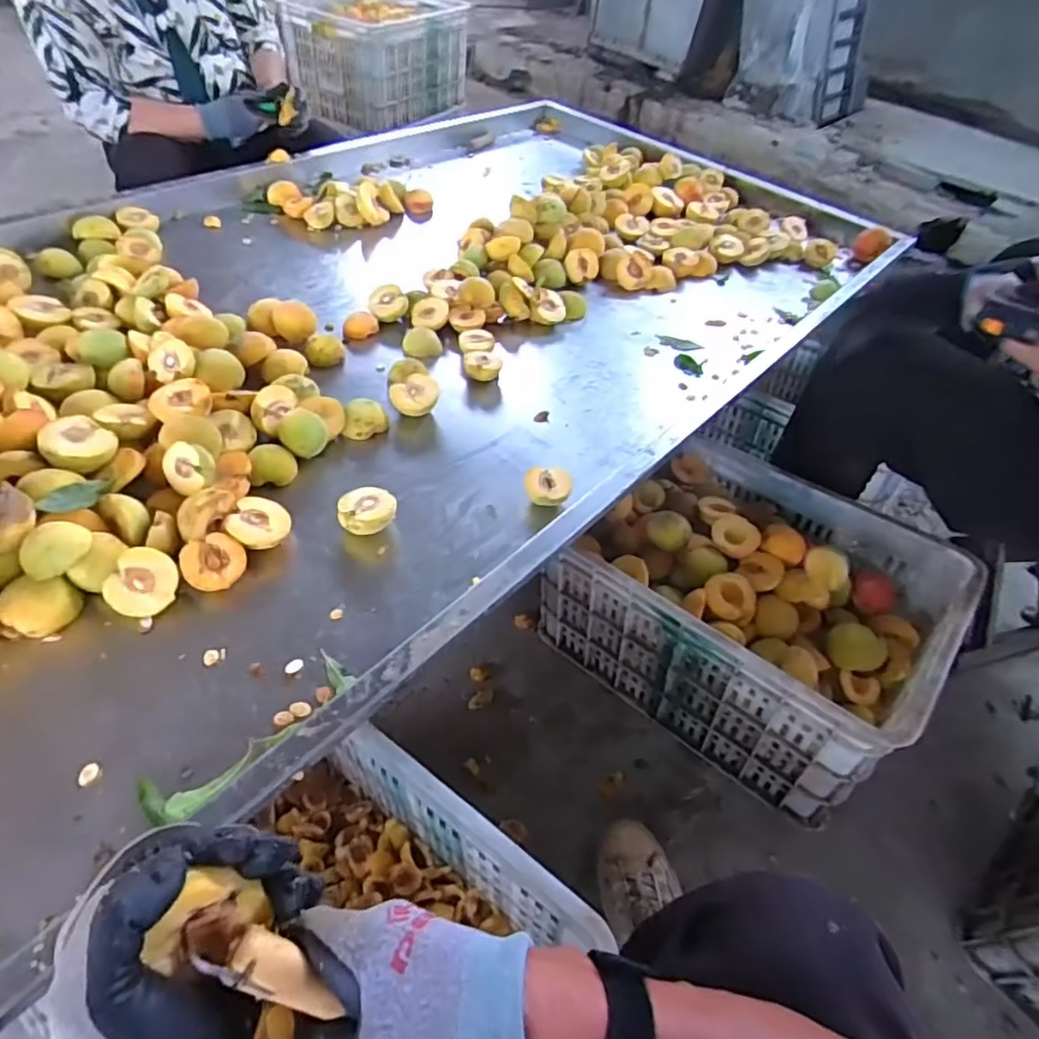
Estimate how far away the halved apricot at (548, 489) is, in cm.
71.4
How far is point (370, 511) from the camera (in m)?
0.649
